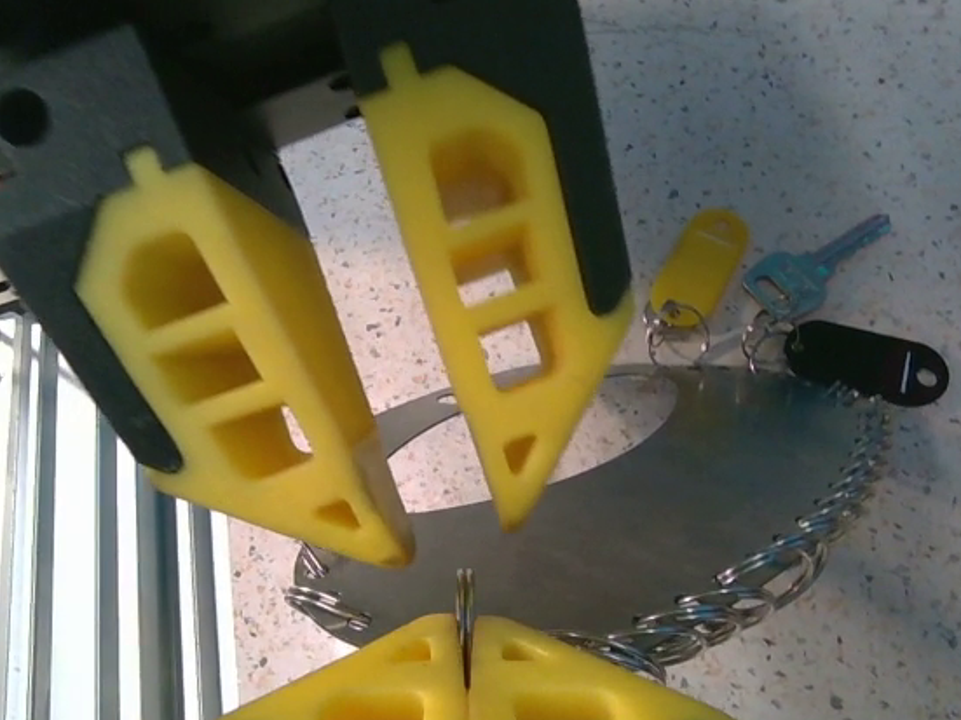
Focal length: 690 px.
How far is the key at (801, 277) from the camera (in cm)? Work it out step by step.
Actual span: about 4.5 cm
Edge pixels: (756, 300), (876, 240)
Span in pixels = sqrt((876 - 756)^2 + (300 - 240)^2) = 134 px
Depth = focal length * actual span / span in pixels = 690 * 4.5 / 134 = 23.2 cm
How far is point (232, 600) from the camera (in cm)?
24.6
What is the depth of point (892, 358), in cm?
21.5
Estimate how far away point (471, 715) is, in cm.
6.6
